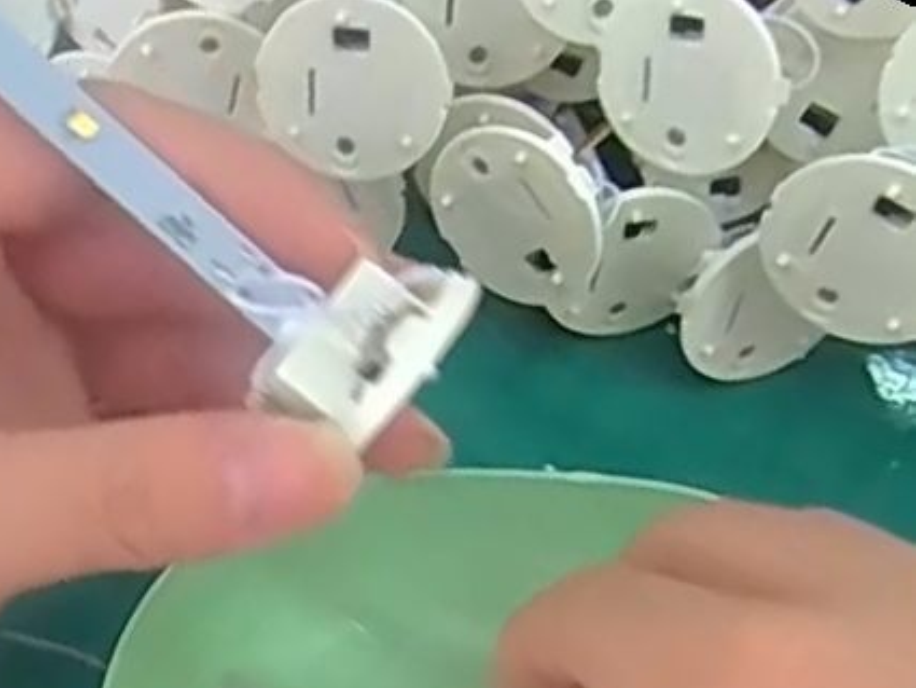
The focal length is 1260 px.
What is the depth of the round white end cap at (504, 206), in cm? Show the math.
Edge pixels: (517, 128), (518, 304)
Physical size ≈ 3.6 cm
Size in the image = √((518 − 517)² + (304 − 128)²) = 176 px
Depth = focal length × physical size ÷ size in the image = 1260 × 3.6 ÷ 176 = 25.8 cm
